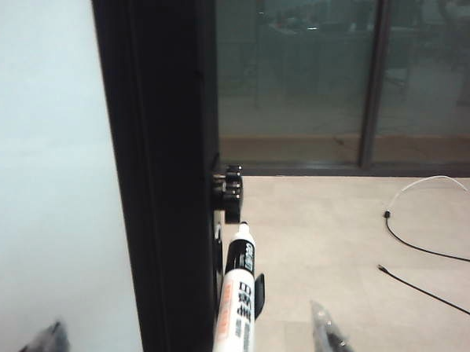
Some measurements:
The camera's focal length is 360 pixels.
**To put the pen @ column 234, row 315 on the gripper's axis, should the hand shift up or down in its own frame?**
down

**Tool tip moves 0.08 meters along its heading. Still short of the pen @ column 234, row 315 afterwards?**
no

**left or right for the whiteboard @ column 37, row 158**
left

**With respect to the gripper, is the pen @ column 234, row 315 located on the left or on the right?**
right

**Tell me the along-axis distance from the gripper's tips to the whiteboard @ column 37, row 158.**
about 0.062 meters

